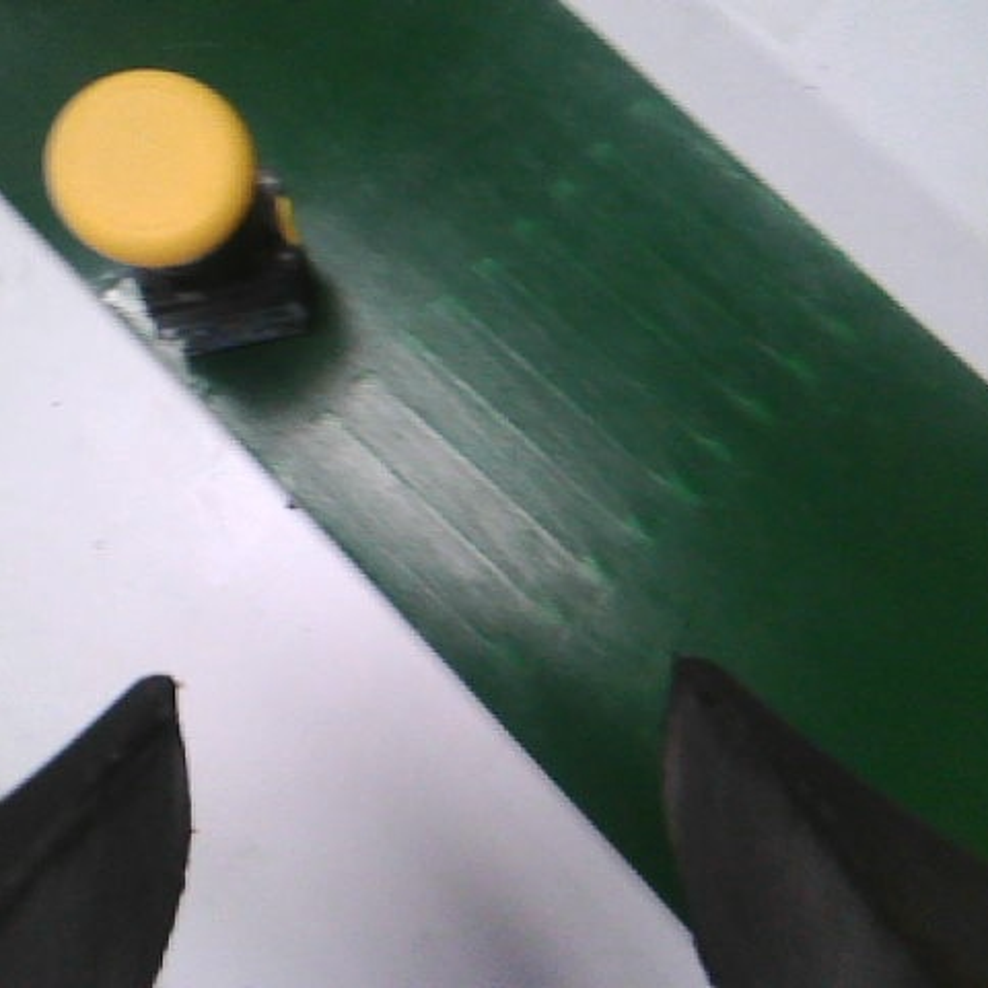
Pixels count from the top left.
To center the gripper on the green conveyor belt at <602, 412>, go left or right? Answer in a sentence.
Compared with the jaws, the green conveyor belt at <602, 412> is off to the right.
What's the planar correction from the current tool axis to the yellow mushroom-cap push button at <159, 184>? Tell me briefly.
You'd move 4.3 centimeters left and 5.7 centimeters up.
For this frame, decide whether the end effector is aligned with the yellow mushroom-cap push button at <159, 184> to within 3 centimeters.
No
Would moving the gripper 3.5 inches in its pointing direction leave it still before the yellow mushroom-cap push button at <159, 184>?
No
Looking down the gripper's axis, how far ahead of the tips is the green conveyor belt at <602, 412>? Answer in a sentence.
The fingertips would draw level with the green conveyor belt at <602, 412> after a forward move of 14.8 centimeters.
